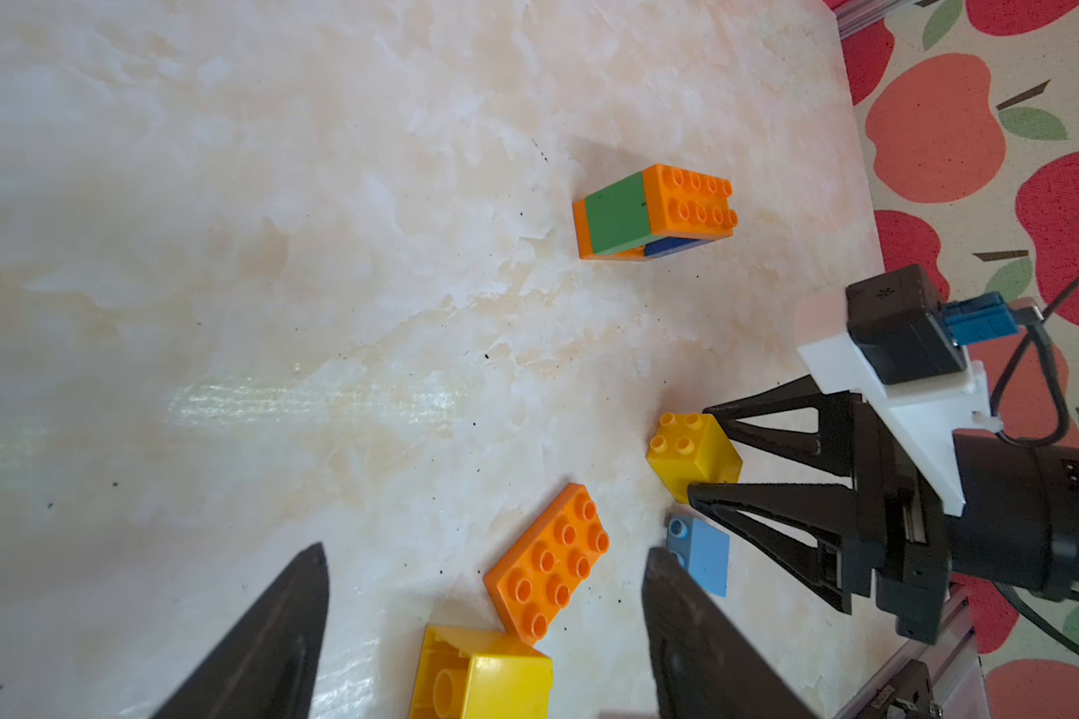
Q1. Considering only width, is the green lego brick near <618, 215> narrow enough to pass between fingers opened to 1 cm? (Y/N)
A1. N.

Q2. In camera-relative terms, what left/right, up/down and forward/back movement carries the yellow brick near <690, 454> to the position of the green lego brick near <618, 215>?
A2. 4.1 cm to the left, 12.0 cm up and 0.6 cm back.

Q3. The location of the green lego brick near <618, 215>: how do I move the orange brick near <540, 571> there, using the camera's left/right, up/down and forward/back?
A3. 4.6 cm to the right, 15.0 cm up and 4.8 cm forward.

